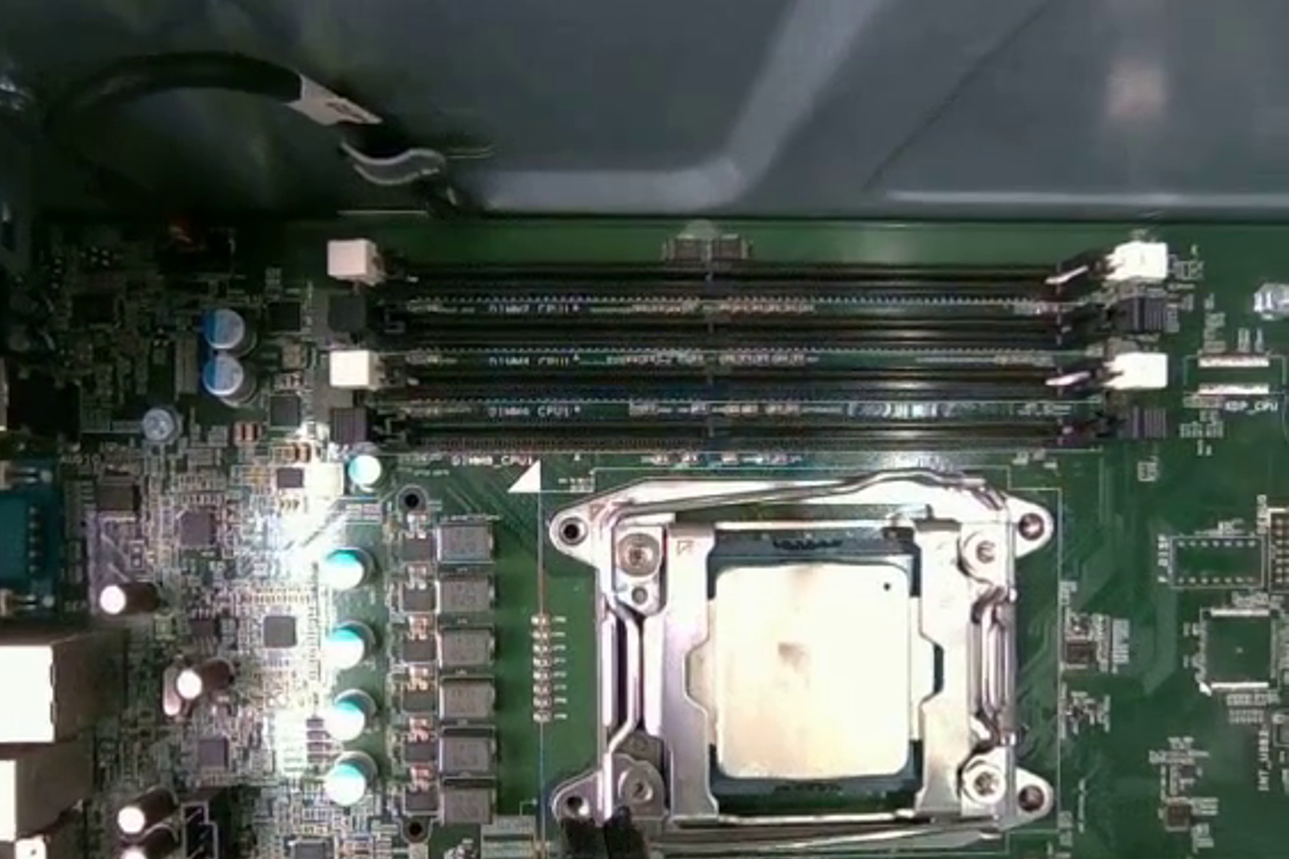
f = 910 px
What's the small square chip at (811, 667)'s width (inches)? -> 1.7
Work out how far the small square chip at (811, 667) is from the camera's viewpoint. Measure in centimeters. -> 17.7
